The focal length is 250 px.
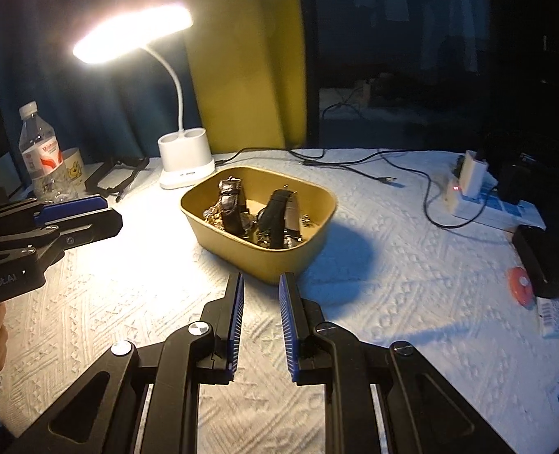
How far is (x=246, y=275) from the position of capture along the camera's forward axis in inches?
10.06

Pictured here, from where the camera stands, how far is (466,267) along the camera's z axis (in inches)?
9.16

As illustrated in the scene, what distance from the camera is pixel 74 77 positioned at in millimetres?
351

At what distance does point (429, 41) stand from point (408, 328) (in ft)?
1.688

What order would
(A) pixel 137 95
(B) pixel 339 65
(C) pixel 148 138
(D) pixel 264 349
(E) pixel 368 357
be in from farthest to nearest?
(C) pixel 148 138, (A) pixel 137 95, (B) pixel 339 65, (D) pixel 264 349, (E) pixel 368 357

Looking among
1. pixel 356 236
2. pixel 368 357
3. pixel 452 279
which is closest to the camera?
pixel 368 357

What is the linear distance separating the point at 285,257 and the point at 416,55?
0.466 metres

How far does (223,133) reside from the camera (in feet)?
1.548

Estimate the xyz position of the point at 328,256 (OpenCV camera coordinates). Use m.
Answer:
(0.053, 0.032, 0.269)

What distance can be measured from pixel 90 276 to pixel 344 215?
0.337 meters

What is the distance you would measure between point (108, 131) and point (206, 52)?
30.1 centimetres

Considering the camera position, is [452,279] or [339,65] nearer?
[452,279]

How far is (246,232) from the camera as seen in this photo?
285mm

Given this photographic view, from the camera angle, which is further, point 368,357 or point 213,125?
point 213,125

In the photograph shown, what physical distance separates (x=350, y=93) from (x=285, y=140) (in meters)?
0.162

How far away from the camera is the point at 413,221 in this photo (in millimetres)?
302

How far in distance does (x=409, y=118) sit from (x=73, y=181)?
719 millimetres

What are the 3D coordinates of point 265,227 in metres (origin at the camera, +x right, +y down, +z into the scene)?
(-0.012, 0.001, 0.219)

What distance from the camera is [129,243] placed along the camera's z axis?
0.296m

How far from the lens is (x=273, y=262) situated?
0.708ft

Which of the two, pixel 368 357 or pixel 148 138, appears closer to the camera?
pixel 368 357

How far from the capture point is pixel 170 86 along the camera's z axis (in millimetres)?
415

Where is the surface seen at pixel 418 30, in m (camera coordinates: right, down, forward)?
(0.284, -0.378, 0.326)
